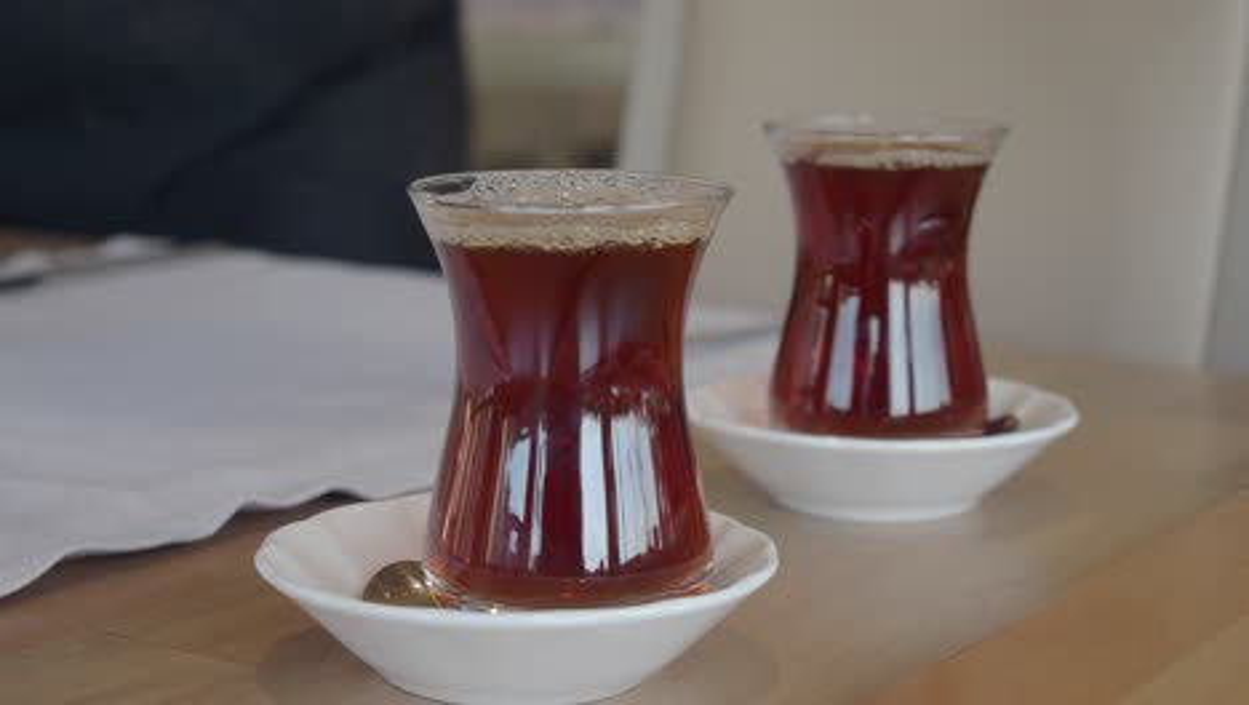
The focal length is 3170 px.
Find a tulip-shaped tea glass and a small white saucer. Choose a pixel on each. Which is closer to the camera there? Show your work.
Tulip-shaped tea glass: at (567, 385), depth ≈ 64.2 cm
Small white saucer: at (874, 460), depth ≈ 76.1 cm
Comparison: 64.2 < 76.1
Closer to the camera: tulip-shaped tea glass
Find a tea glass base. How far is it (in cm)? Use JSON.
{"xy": [564, 594], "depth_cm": 63.5}
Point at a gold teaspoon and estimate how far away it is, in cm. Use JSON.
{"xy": [401, 586], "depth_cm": 66.1}
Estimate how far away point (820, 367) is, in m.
0.79
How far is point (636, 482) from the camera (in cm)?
64.5
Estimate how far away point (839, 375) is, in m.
0.79
